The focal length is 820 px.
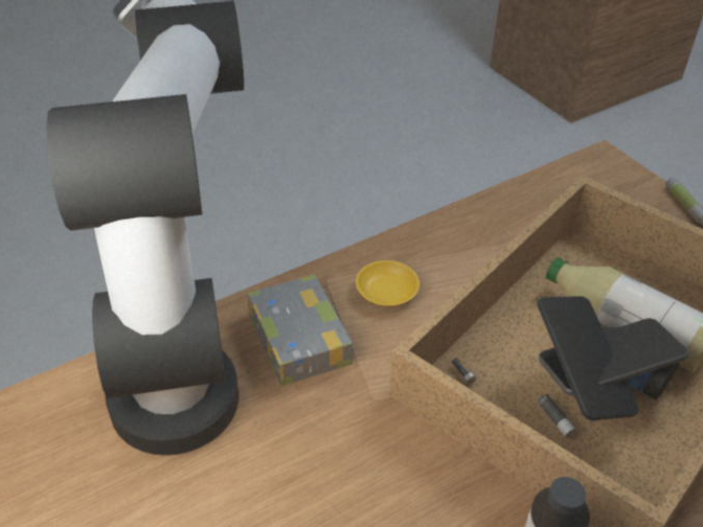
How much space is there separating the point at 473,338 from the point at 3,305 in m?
1.29

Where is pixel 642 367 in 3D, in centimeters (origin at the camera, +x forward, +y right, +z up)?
(86.6, 30.1, -10.8)

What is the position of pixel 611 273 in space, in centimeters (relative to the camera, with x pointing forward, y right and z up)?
(97.4, 30.2, -1.2)

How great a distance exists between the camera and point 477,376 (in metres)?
0.94

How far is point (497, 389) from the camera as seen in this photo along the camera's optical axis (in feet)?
3.04

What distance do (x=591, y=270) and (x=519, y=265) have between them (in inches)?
3.43

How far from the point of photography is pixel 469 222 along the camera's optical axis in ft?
3.74

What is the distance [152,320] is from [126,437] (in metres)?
0.16

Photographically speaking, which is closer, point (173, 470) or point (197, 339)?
point (197, 339)

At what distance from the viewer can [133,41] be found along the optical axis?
9.018ft

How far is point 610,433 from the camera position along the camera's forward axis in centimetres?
88.8

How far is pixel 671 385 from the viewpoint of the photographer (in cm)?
93.6

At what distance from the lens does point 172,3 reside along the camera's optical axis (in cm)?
99.6

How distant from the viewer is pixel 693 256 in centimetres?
103.5

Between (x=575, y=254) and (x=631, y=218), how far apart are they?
0.08 metres

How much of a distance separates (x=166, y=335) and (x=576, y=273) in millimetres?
494

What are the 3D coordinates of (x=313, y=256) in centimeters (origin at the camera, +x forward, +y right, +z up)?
(199.5, -9.3, 1.6)

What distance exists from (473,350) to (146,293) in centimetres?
39.9

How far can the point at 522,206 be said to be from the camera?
1.17 metres
